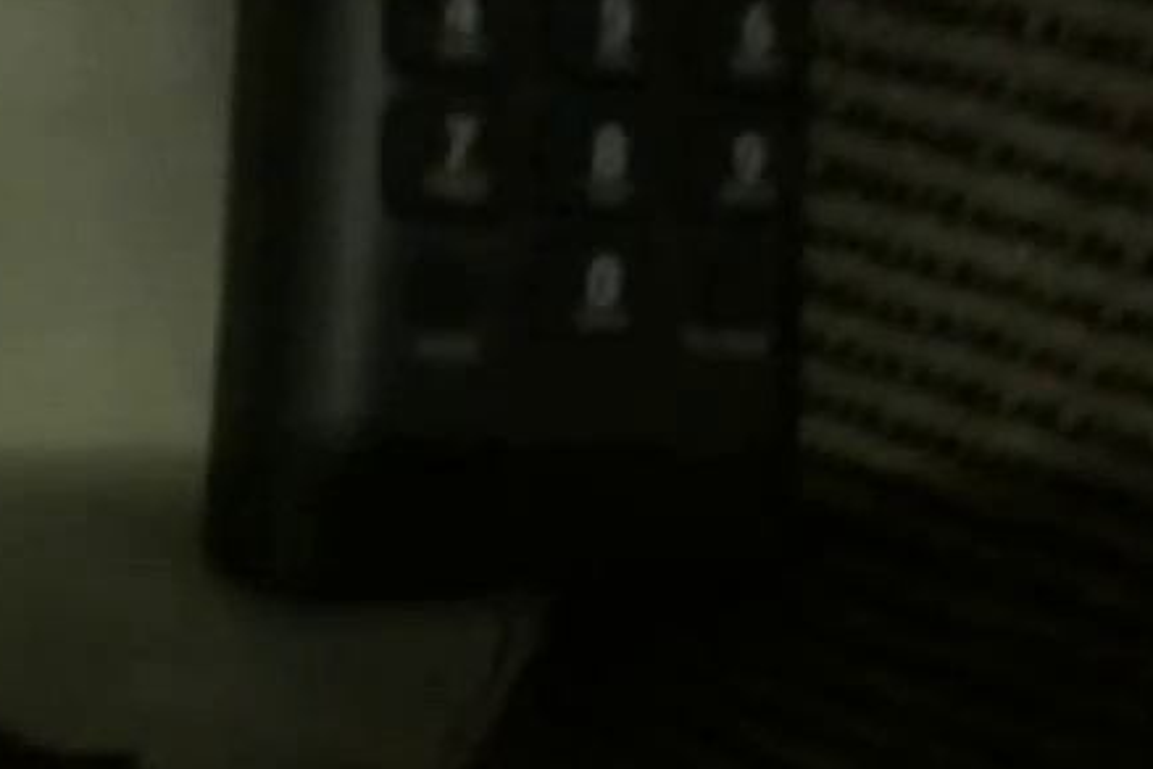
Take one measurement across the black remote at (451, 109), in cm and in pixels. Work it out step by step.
Actual size ≈ 5.0 cm
Edges: (230, 100), (806, 124)
Size in the image = √((806 − 230)² + (124 − 100)²) = 576 px
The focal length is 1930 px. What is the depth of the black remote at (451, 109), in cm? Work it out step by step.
Depth = focal length × actual size / size in the image = 1930 × 5.0 / 576 = 16.8 cm
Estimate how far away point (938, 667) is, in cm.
18.6
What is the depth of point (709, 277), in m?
0.166
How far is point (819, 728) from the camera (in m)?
0.196
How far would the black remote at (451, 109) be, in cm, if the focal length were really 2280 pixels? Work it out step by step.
Depth = focal length × actual size / size in the image = 2280 × 5.0 / 576 = 19.8 cm
